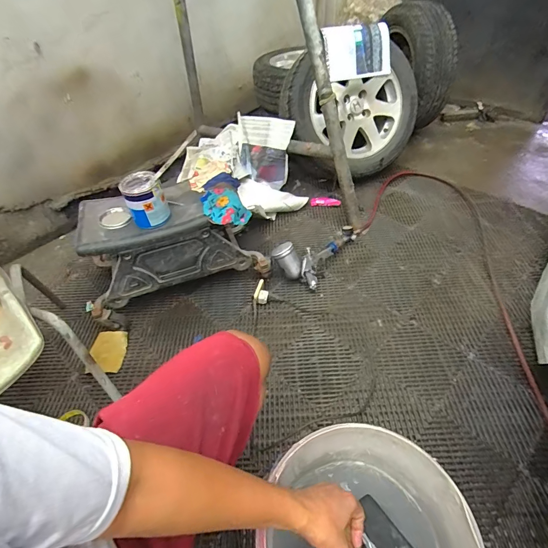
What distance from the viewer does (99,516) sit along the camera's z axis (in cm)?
30.3

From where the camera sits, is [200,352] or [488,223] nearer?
[200,352]

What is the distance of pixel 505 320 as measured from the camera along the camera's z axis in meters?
1.035

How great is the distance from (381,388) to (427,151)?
4.259 feet

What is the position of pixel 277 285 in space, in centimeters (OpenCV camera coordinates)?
(1.0, 4.1, 120.2)

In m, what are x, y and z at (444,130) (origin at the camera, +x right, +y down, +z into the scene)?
(0.923, -0.779, 1.883)

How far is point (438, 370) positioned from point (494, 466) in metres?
0.242

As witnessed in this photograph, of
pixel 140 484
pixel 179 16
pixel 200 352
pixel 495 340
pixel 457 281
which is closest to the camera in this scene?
pixel 140 484

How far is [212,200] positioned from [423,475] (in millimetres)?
797

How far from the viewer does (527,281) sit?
1.131 m

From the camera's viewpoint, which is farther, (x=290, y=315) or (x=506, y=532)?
(x=290, y=315)

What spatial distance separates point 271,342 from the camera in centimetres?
105.7

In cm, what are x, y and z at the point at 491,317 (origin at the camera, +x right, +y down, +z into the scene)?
(65.6, 13.0, 104.9)

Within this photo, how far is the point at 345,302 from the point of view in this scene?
44.47 inches

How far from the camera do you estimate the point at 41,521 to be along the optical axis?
25.7 centimetres

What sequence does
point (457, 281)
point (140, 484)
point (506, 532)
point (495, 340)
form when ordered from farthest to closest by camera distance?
point (457, 281) > point (495, 340) > point (506, 532) > point (140, 484)

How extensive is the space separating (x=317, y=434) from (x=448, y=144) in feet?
5.606

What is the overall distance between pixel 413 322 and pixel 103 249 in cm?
91.7

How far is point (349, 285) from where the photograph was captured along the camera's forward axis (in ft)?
3.871

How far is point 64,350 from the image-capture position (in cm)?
105.9

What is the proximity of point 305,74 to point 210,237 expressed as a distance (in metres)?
0.746

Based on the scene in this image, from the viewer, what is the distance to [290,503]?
44.5 cm

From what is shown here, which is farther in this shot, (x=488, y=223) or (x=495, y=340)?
(x=488, y=223)
